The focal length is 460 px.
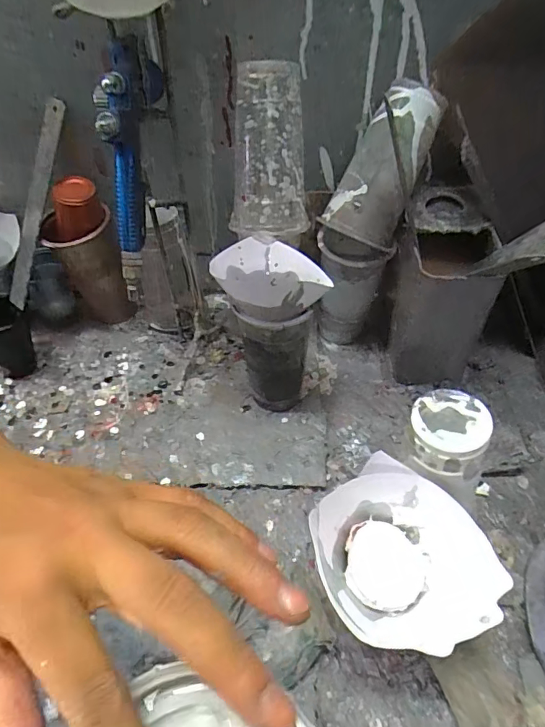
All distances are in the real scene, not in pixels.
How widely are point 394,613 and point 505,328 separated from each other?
0.478 metres

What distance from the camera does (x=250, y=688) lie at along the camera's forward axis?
5.75 inches

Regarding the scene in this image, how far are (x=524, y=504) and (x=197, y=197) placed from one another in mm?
528

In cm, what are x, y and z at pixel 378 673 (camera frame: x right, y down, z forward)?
(9.3, 27.5, 41.1)

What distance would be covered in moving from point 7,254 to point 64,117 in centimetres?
21.4

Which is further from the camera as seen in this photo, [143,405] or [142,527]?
[143,405]

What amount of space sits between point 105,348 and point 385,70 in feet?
1.571

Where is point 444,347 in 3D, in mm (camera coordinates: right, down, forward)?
(199, -18, 541)

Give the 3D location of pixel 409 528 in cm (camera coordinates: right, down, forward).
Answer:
(11.1, 13.4, 37.7)

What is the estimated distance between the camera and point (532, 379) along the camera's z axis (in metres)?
0.613

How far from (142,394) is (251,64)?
1.258 feet

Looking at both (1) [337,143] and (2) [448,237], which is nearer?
(2) [448,237]

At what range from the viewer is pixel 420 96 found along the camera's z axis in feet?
1.517

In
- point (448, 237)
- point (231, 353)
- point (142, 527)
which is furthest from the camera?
point (231, 353)

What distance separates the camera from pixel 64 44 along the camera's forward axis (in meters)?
0.468

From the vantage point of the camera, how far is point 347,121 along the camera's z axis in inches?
21.31

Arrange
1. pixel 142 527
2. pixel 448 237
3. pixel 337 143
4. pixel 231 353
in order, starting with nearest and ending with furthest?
pixel 142 527 → pixel 448 237 → pixel 337 143 → pixel 231 353

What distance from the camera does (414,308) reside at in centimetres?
51.1

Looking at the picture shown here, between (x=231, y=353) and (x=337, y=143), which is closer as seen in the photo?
(x=337, y=143)

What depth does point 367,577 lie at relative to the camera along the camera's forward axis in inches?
13.86

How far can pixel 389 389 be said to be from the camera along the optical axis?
59.7 centimetres

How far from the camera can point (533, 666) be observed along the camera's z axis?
0.416 meters

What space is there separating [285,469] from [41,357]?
38.3 cm
